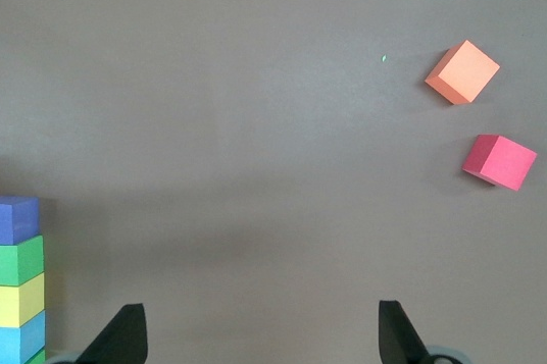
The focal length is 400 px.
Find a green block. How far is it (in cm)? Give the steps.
Pixel: (2, 265)
Edge pixels: (7, 246), (13, 285)
Span in the image = √((13 - 7)² + (285 - 246)²) = 39 px
Actual span ≈ 5.7 cm
Depth = focal length × actual span / span in the image = 400 × 5.7 / 39 = 58.5 cm
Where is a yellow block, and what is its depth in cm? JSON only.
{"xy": [4, 306], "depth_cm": 56.0}
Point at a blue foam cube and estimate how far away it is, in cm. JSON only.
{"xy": [4, 220], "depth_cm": 54.9}
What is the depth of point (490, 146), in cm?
55.5
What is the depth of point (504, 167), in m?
0.551
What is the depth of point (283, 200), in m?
0.614
